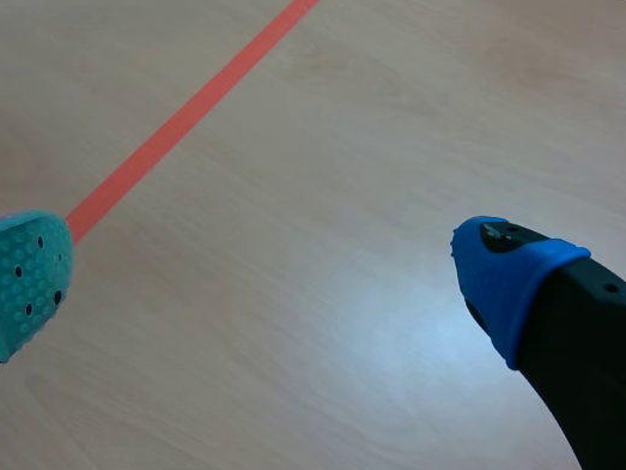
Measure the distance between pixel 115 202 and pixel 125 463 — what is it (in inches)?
6.65

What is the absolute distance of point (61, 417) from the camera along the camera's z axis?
26.0 cm

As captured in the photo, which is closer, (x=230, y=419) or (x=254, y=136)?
(x=230, y=419)

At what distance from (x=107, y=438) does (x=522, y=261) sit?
0.253 meters

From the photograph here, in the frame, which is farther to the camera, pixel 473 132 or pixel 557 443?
pixel 473 132

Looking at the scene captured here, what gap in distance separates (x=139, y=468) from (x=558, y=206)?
34.6cm

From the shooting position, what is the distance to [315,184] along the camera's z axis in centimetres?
35.5

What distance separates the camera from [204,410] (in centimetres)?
27.1

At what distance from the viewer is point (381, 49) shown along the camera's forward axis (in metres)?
0.435

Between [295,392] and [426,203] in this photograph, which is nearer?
[295,392]

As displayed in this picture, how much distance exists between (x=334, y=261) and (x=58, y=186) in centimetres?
20.3

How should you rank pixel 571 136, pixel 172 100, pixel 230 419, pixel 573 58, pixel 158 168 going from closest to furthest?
pixel 230 419 < pixel 158 168 < pixel 172 100 < pixel 571 136 < pixel 573 58

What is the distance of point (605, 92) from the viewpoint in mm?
441

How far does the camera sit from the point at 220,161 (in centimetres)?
35.4

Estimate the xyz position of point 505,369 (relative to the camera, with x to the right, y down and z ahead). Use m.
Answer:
(0.124, 0.086, 0.303)

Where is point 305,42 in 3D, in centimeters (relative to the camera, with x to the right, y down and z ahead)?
(-0.7, -17.8, 42.8)

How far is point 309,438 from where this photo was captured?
0.892 ft

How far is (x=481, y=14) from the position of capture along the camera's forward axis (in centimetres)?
47.8

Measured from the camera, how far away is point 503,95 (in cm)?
42.5

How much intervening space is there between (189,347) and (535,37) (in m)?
0.443

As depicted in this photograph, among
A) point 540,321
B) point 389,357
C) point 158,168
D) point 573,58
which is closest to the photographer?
point 540,321

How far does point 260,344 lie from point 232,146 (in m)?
0.155

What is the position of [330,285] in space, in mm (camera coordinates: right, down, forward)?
(12, 34, 318)
